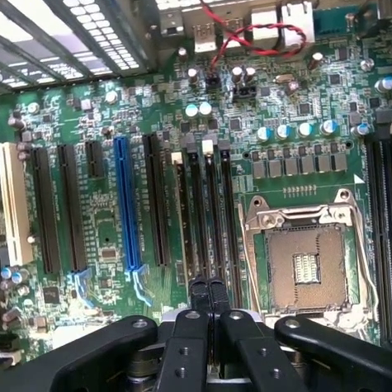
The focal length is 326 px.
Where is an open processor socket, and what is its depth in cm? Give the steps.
Position in the image: (305, 264)
Opposite edges: (249, 269), (366, 261)
Size in the image = √((366 - 249)² + (269 - 261)²) = 117 px
Actual size ≈ 7.5 cm
Depth = focal length · actual size / size in the image = 326 · 7.5 / 117 = 20.9 cm
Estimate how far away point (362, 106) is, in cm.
20.9
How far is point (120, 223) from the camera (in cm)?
23.1
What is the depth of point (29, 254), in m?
0.23
